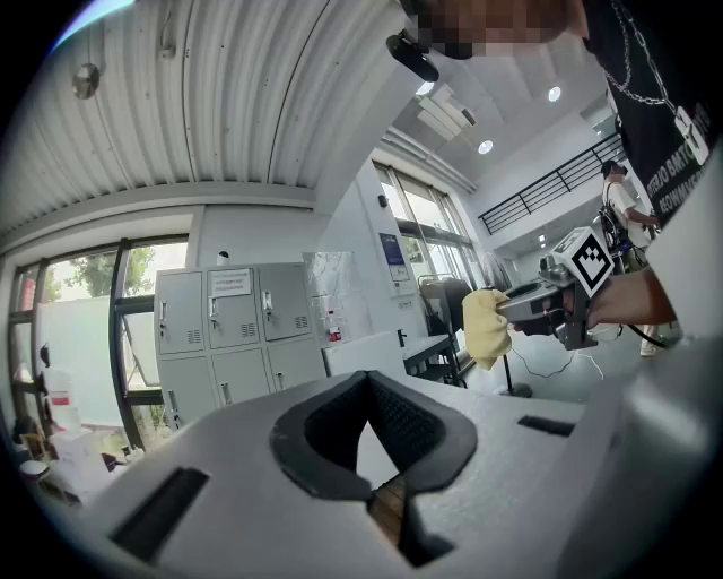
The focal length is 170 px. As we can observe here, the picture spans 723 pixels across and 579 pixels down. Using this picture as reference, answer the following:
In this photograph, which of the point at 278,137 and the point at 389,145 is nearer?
the point at 278,137

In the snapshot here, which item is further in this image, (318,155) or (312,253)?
(318,155)

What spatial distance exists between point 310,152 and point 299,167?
0.20 m

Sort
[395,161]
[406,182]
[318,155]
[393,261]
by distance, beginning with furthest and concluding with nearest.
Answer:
[406,182] > [395,161] > [393,261] > [318,155]

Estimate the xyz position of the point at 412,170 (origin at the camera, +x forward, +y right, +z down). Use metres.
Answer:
(3.954, 1.336, -3.169)

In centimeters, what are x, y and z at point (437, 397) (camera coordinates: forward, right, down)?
(7.0, 3.6, 5.3)

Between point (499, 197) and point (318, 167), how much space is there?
19.546ft

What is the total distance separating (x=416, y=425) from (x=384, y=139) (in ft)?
15.21

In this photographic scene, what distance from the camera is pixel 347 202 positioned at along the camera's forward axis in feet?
6.89

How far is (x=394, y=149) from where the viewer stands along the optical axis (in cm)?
338.2

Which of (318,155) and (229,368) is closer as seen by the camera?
(229,368)

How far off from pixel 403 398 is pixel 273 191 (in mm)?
1981

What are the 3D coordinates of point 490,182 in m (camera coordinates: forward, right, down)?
(4.486, 4.378, -3.622)

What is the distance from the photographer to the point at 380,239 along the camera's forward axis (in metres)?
2.17

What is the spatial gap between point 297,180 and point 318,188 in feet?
0.78

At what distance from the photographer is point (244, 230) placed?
4.425ft

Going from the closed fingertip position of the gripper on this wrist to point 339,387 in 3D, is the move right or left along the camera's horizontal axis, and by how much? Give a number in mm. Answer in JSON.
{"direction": "left", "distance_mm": 21}

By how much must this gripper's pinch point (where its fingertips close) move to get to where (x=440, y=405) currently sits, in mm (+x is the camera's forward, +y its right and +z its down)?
(-48, 26, -2)

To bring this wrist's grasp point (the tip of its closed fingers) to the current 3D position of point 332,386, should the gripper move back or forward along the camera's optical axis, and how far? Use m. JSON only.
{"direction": "back", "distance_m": 0.021}

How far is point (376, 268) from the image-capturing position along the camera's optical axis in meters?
1.98

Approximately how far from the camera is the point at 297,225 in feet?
5.38

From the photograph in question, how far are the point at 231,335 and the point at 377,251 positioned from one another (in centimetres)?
173.5

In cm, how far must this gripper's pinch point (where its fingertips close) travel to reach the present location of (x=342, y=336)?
104.4

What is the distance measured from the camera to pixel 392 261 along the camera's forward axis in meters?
2.14

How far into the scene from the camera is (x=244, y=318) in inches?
31.74

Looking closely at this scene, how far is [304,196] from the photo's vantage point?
165.7 centimetres

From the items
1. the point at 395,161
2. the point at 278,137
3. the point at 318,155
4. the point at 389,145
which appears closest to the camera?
the point at 278,137
